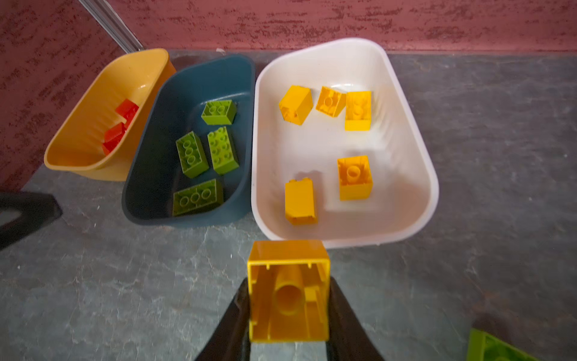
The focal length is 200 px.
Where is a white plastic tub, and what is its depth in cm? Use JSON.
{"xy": [295, 152], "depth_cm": 28.6}
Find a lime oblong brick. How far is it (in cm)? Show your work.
Location: (189, 146)
Edges: (179, 159), (203, 150)
Apparent size = sqrt((203 - 179)^2 + (159 - 150)^2) = 26 px
Physical size: about 3.9 cm
Distance = focal length * physical size / apparent size = 200 * 3.9 / 26 = 30.0 cm
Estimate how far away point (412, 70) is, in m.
0.301
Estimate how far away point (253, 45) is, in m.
0.448
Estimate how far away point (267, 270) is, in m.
0.082
